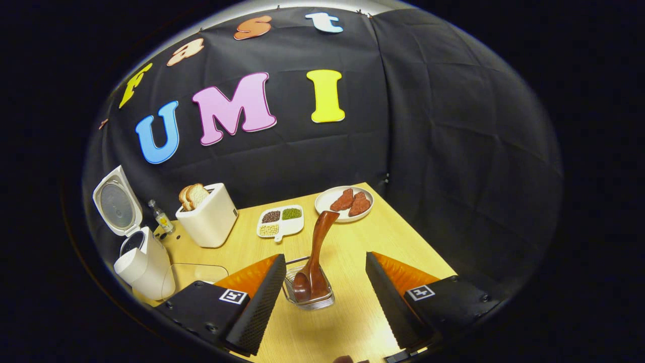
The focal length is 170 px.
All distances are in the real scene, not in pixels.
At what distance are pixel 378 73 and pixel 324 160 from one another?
2.051 ft

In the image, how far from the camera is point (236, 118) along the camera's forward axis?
0.56 m

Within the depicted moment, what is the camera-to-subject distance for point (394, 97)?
679 millimetres

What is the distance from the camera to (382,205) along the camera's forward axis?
522 millimetres

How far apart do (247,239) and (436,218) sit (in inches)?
33.71

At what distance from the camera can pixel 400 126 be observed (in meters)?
0.73

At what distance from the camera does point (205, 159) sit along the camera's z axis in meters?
0.59

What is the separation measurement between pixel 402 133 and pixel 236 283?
898 mm

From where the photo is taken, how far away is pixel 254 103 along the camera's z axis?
22.07 inches

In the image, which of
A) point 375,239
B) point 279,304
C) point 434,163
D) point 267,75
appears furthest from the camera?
point 434,163

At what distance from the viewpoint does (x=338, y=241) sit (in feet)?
1.34

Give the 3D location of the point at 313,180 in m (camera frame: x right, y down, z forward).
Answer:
(-0.048, -0.026, 0.789)

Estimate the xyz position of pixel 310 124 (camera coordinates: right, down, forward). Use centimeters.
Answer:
(-5.5, -30.3, 67.1)

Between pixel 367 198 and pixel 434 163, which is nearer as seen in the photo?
pixel 367 198

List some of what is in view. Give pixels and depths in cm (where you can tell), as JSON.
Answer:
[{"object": "wire chopstick holder", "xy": [308, 294]}, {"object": "clear rice container", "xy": [194, 275]}, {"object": "wooden spoon", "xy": [315, 260], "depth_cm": 23.9}, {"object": "wooden table", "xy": [403, 236], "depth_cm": 37.8}, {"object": "small bottle", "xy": [162, 217]}, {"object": "cooker", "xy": [140, 264]}]

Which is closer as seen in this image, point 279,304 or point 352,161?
point 279,304

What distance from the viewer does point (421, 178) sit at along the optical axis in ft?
2.37

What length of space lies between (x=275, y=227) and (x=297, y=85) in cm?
64.9
